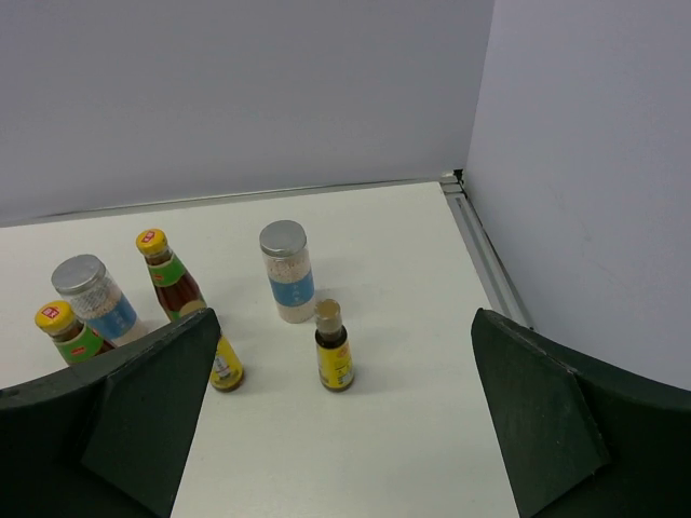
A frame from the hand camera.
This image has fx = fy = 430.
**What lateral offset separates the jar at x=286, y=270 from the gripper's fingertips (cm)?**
left: 7.1 cm

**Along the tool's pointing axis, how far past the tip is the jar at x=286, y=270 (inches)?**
10.2 in

